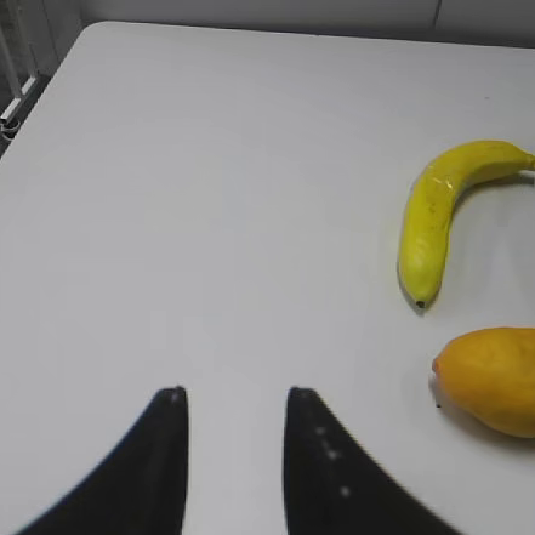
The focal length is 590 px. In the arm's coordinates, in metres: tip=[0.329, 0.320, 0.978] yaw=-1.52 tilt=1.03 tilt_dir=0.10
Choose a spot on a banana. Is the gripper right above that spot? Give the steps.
Banana: at (440, 212)
Going straight down, the gripper lands: below the image
Gap right in the image ≈ 0.127 m
Gap up in the image ≈ 0.230 m
Image right, in the arm's axes = (cos(yaw), sin(yaw)) = (cos(-1.52), sin(-1.52)) = (0.051, -0.999)
Image up, in the arm's axes = (-sin(yaw), cos(yaw)) = (0.999, 0.051)
Move = gap right × image right + gap up × image up = 0.127 × (0.051, -0.999) + 0.230 × (0.999, 0.051) = (0.236, -0.115) m
Target = tip + move = (0.329, 0.320) + (0.236, -0.115) = (0.565, 0.205) m
Length of the move = √(0.236² + (-0.115)²) = 0.263 m
Lined up (within 0.02 m)? 0.263 ≥ 0.02, so no
